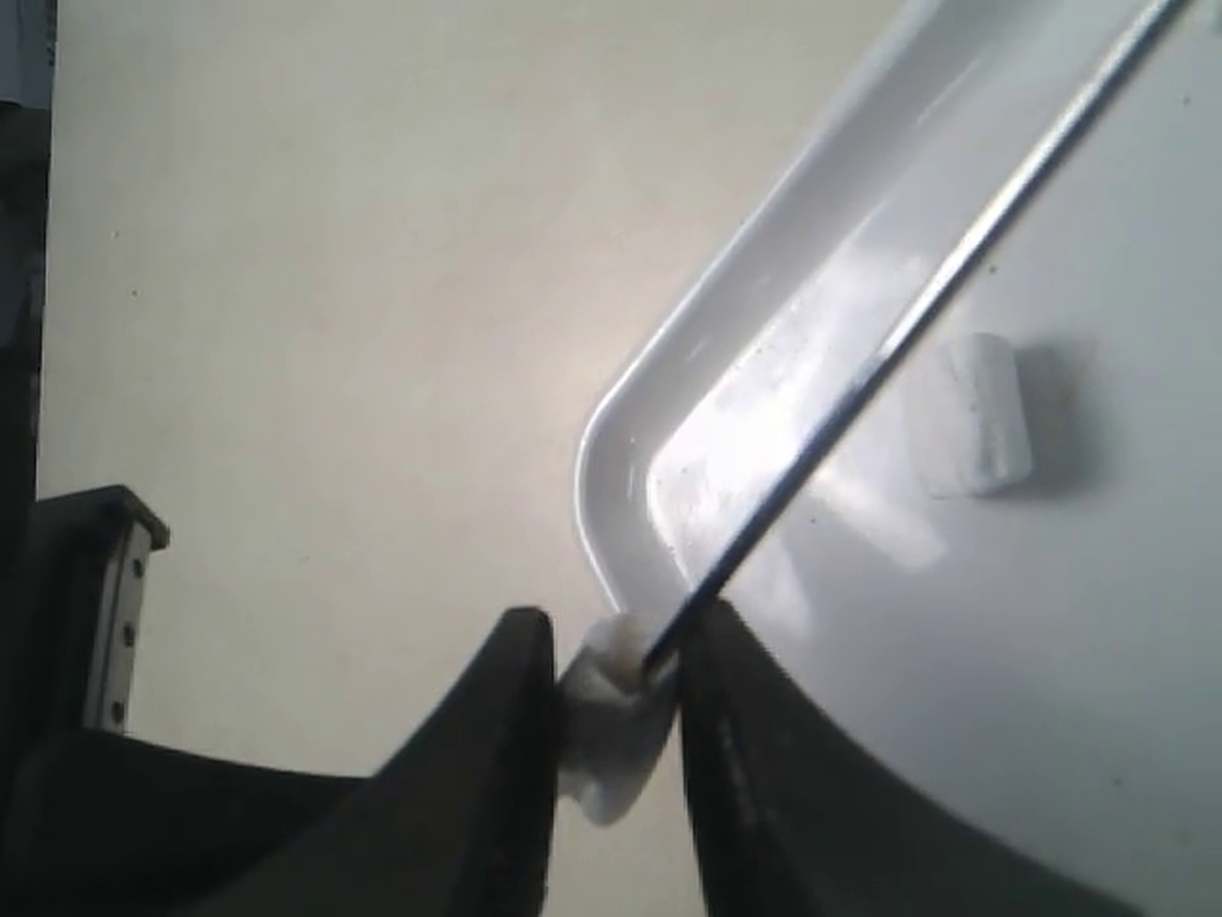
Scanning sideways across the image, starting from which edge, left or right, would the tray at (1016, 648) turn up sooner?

right

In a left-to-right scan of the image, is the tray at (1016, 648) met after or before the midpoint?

after

